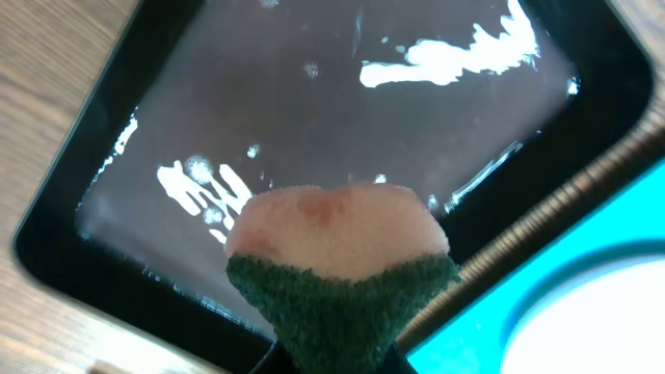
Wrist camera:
Looking through the camera, the dark maroon-black tray near (313,125) is about 18 cm away.
In this image, the depth of the spot at (134,233) is roughly 21 cm.
The spot at (555,128) is at a depth of 18 cm.
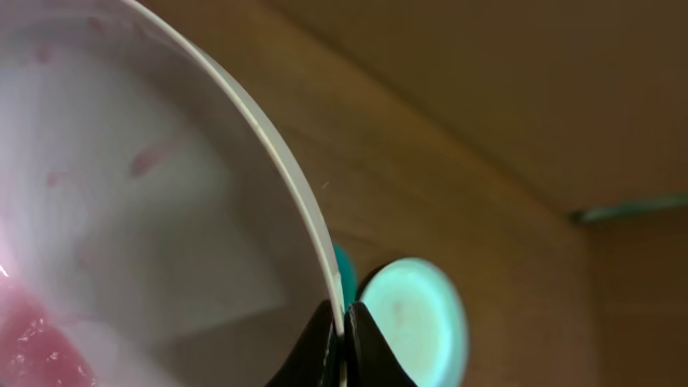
Looking through the camera, the white plate near (141,215) is about 12 cm away.
In this image, the depth of the spot at (300,86) is roughly 46 cm.
The spot at (133,141) is at a depth of 11 cm.
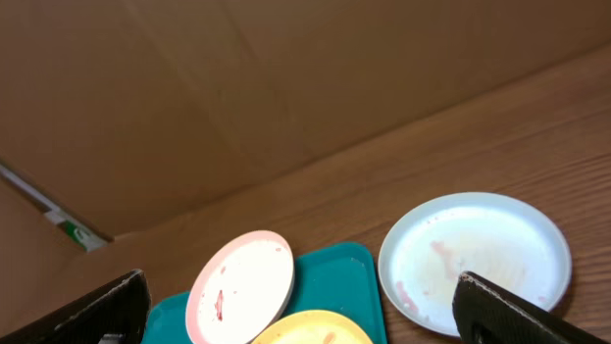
Looking through the camera, the spot at (59,261) is about 95 cm away.
In this image, the depth of the spot at (148,204) is roughly 84 cm.
The cardboard wall near (234,84) is at a depth of 62 cm.
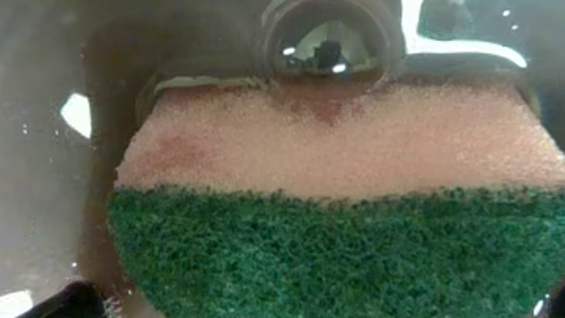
Looking through the camera, the green-and-pink sponge near (342,223) is about 6 cm away.
In this image, the depth of the spot at (16,97) is roughly 8 cm.
The spot at (482,182) is at a depth of 6 cm.
